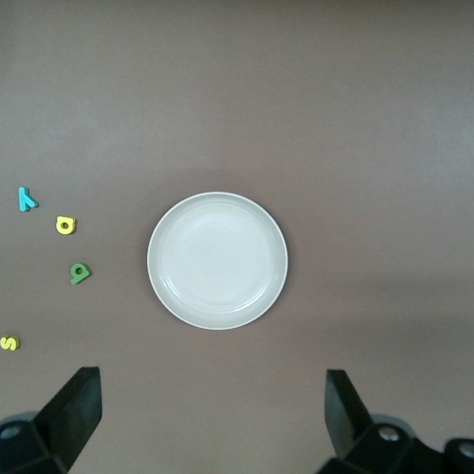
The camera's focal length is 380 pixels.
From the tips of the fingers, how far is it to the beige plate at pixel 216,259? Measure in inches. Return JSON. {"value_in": 15.7}
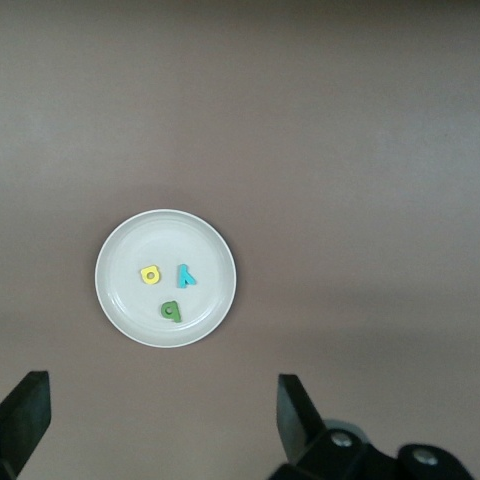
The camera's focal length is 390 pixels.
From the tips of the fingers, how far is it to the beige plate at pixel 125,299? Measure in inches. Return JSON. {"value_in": 16.3}
